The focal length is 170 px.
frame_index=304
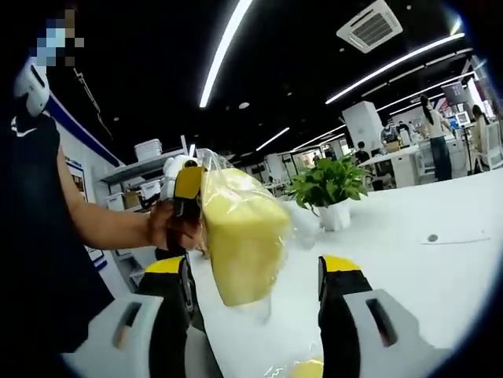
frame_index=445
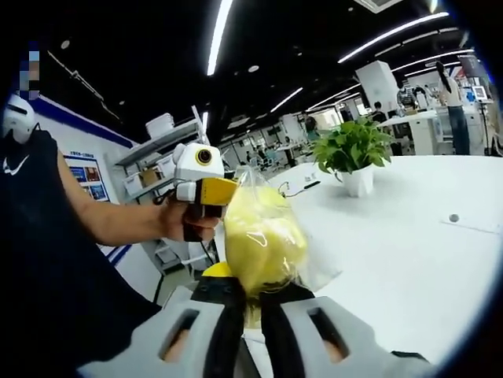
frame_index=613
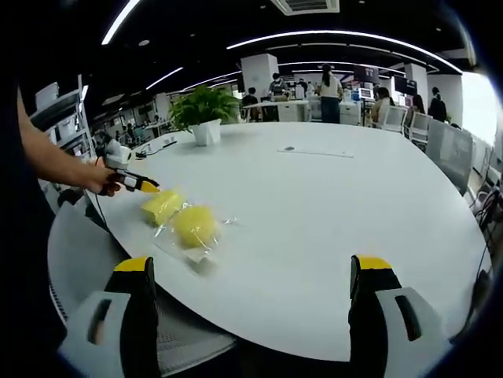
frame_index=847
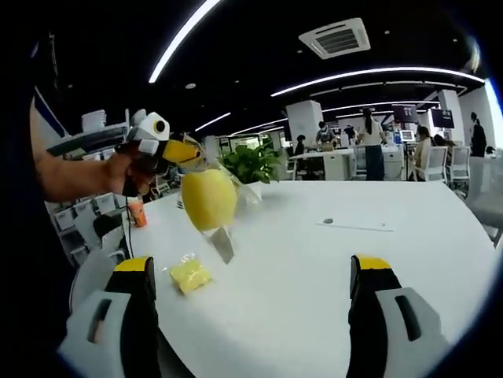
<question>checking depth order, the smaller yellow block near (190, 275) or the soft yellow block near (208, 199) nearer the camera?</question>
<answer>the soft yellow block</answer>
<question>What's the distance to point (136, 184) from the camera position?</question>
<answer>0.8 feet</answer>
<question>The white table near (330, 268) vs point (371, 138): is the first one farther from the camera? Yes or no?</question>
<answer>no</answer>
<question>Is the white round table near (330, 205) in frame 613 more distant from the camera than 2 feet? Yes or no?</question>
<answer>no</answer>
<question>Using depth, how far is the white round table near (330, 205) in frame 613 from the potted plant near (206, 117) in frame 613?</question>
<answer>2.3 feet</answer>
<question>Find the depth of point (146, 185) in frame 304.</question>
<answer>5.9 feet</answer>
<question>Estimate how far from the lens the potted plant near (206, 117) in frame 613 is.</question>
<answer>2.5 feet</answer>
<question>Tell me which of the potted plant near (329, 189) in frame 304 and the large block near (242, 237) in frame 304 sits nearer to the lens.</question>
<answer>the large block</answer>
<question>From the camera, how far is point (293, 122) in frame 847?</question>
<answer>18.1 feet</answer>
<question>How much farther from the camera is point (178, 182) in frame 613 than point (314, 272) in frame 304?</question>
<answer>0.3 feet</answer>
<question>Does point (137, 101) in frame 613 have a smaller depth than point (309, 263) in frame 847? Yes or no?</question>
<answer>no</answer>
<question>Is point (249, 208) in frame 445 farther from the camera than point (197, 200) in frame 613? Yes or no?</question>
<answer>no</answer>
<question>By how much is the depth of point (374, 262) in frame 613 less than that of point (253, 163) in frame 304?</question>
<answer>19.8 feet</answer>
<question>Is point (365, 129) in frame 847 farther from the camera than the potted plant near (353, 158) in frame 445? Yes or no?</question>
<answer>yes</answer>
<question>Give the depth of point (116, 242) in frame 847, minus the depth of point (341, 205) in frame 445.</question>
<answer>1.0 feet</answer>
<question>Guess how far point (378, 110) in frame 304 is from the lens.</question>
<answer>14.6 feet</answer>
